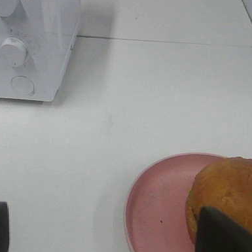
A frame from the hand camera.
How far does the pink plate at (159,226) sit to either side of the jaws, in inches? right 2.6
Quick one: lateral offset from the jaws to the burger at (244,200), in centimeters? right 12.8
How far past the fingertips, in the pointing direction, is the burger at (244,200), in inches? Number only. 6.2
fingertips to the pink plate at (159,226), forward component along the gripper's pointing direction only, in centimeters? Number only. 22.4
